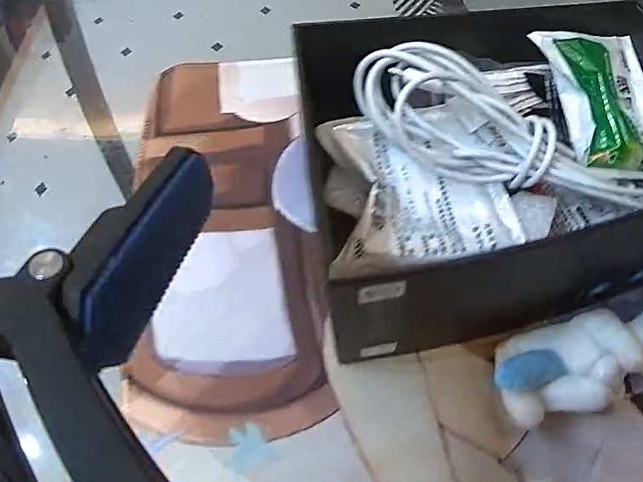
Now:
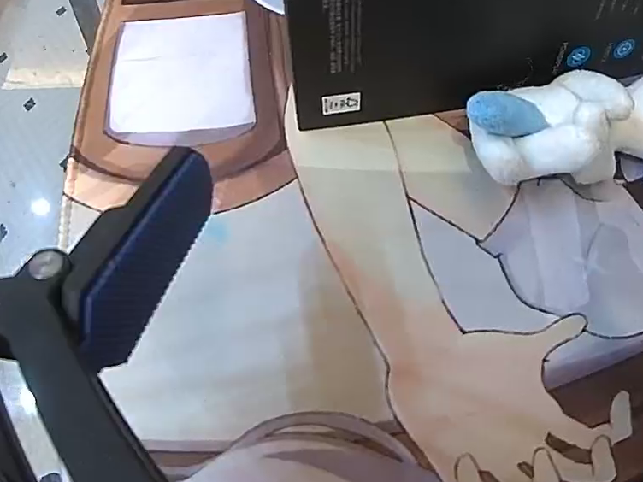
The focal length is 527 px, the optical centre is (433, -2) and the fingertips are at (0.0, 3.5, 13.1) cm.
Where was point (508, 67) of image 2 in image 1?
[532, 307]
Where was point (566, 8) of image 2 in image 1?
[589, 263]
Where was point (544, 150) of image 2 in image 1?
[562, 396]
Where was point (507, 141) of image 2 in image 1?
[530, 394]
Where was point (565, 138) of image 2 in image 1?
[581, 388]
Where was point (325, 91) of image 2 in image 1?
[364, 344]
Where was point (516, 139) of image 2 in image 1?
[537, 389]
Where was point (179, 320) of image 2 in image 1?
out of view
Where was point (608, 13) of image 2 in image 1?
[628, 259]
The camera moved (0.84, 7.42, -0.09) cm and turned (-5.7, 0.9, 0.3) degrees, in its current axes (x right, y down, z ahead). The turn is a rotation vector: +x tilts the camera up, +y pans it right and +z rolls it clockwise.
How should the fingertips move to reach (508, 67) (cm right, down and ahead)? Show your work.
In image 1: (532, 307)
Lens distortion: too large to triangulate
Depth ≈ 18.1 cm
Right of the camera = (x - centre x) · depth / focal length = (508 - 433) · 18.1 / 527 = 2.6 cm
Down from the camera = (y - centre y) · depth / focal length = (67 - (-2)) · 18.1 / 527 = 2.4 cm
Offset = (right, down, depth) - fingertips = (2.6, 2.4, 18.1) - (0.0, 3.5, 13.1) = (2.6, -1.1, 5.0) cm
Between the fingers? no
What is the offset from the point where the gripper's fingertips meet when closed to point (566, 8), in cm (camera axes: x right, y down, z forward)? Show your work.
In image 1: (589, 263)
Lens distortion: too large to triangulate
Depth ≈ 17.1 cm
Right of the camera = (x - centre x) · depth / focal length = (566 - 433) · 17.1 / 527 = 4.3 cm
Down from the camera = (y - centre y) · depth / focal length = (8 - (-2)) · 17.1 / 527 = 0.3 cm
Offset = (right, down, depth) - fingertips = (4.3, 0.3, 17.1) - (0.0, 3.5, 13.1) = (4.3, -3.2, 4.0) cm
Between the fingers? no
